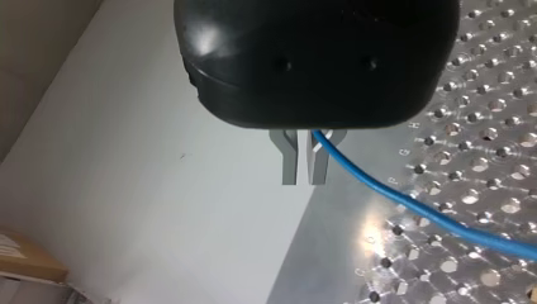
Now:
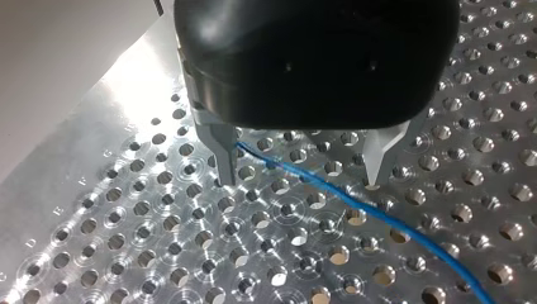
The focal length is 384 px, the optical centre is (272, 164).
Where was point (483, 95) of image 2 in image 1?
out of view
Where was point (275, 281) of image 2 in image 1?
out of view
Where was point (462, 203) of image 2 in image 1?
out of view
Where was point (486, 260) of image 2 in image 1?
out of view
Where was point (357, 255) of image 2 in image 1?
out of view
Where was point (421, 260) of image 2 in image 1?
out of view
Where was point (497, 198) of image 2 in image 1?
out of view
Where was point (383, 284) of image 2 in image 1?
out of view
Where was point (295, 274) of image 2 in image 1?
out of view
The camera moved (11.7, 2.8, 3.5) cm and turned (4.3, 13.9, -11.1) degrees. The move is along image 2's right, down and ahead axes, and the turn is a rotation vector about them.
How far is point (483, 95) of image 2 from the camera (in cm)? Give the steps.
In image 1: out of view, so can't triangulate
Depth by eye ≈ 20.3 cm
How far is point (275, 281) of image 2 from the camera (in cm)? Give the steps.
In image 1: out of view, so can't triangulate
Depth by eye ≈ 16.9 cm
